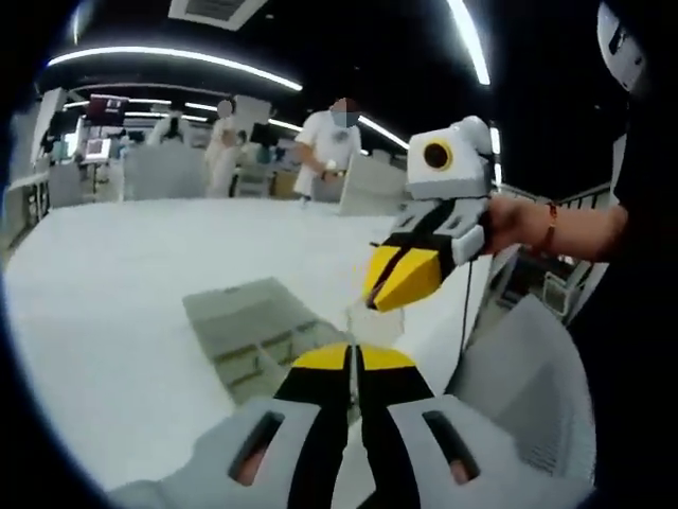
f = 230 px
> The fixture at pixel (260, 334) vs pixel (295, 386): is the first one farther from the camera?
Yes.
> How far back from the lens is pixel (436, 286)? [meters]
0.137 m.
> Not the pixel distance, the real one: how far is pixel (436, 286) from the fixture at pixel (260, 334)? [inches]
8.5 in.
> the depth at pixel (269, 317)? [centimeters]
28.3 cm.
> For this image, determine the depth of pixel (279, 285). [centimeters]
35.8 cm.
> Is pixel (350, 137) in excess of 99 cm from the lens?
Yes.
